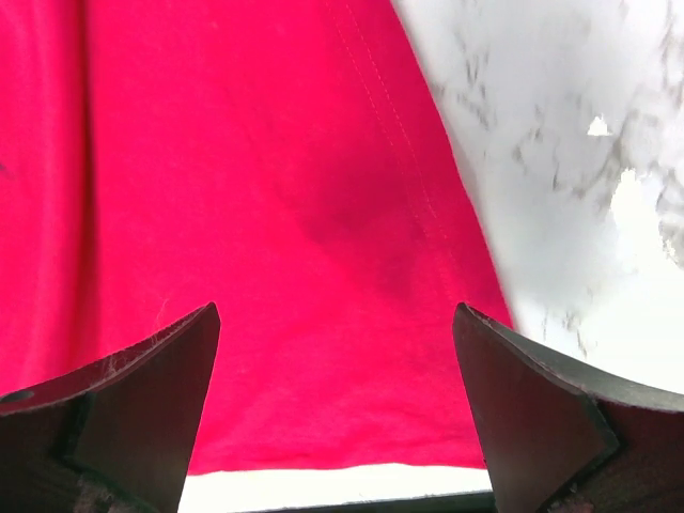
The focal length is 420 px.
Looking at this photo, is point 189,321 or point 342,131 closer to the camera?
point 189,321

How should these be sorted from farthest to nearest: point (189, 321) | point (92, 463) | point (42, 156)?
1. point (42, 156)
2. point (189, 321)
3. point (92, 463)

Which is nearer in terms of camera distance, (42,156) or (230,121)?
(230,121)

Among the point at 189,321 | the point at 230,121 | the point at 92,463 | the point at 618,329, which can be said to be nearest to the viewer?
the point at 92,463

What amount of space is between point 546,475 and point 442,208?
9.2cm

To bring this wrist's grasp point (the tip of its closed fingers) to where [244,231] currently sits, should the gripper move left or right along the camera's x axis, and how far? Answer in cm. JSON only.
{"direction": "left", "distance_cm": 4.3}

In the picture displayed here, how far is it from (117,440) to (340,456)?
0.552 ft

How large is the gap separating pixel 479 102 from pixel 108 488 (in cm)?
14.6

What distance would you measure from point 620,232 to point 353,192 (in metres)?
0.093

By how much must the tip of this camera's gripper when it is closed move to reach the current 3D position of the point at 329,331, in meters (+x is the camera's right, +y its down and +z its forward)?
(-0.003, 0.014, 0.045)

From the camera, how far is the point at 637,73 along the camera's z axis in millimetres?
120

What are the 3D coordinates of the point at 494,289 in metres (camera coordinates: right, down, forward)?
(0.059, 0.012, 0.159)

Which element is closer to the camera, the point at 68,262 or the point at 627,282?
the point at 627,282

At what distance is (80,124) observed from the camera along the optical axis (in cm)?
21.4

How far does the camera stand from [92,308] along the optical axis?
25.4 centimetres

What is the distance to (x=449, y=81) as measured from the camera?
14.1 cm

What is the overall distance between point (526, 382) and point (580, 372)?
0.037 feet

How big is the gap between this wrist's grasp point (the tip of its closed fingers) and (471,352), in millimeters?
48

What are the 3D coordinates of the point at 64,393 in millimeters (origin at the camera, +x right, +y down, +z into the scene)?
(-49, 24, 74)

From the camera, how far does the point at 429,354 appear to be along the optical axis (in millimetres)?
180

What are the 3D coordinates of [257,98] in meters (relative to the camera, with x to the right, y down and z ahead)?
(-0.034, -0.064, 0.168)

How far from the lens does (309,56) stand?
15.4 centimetres

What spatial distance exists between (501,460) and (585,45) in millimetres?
121

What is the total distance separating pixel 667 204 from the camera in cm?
12.8

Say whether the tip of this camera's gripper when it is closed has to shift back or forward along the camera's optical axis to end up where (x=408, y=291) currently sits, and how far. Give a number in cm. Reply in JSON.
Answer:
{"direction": "forward", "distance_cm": 2.1}

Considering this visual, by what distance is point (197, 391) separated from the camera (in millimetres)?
127

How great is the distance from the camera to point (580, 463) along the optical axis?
0.235 feet
